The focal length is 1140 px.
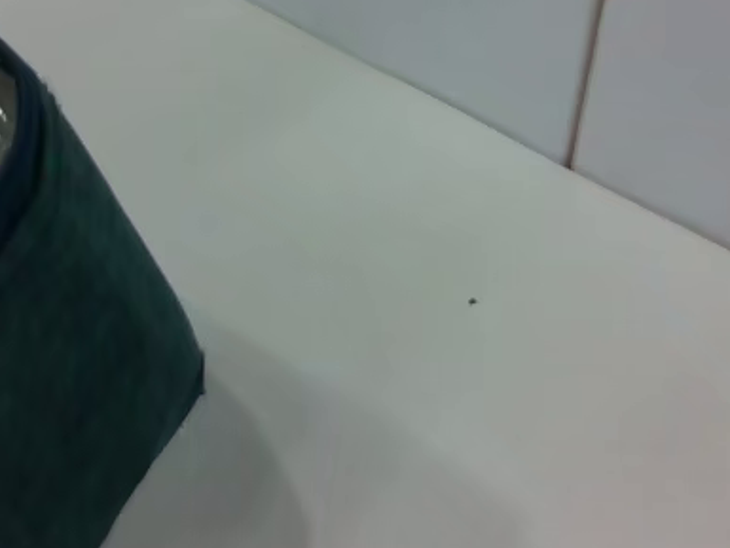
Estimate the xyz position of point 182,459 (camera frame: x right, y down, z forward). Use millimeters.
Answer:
(-48, 49, 298)

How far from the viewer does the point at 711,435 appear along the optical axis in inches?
12.23

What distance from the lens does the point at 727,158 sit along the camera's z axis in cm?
34.5

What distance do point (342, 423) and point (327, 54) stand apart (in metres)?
0.176

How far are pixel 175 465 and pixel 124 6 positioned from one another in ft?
0.743

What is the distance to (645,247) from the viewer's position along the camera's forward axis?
0.363m

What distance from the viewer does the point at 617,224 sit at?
37.0 cm

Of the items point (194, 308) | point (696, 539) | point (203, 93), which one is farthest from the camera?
point (203, 93)

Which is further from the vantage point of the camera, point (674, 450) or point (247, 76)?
point (247, 76)

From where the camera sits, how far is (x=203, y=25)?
44.6 centimetres

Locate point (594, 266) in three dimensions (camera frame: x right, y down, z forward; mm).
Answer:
(70, -2, 357)

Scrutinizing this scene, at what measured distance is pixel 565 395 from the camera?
0.319 meters

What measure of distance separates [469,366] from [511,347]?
1.4 cm

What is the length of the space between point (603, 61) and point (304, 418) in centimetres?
14.5

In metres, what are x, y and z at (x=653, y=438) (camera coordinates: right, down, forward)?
(0.076, 0.044, 0.309)

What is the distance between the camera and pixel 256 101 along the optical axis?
41.3cm

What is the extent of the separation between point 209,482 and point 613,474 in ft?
0.341

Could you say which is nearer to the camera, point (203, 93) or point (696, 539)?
point (696, 539)

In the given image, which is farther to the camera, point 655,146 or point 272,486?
point 655,146

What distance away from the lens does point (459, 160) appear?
0.392 metres

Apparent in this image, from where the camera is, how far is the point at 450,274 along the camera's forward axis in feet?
1.154

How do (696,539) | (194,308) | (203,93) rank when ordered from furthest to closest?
(203,93), (194,308), (696,539)

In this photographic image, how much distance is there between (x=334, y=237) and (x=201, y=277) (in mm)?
45
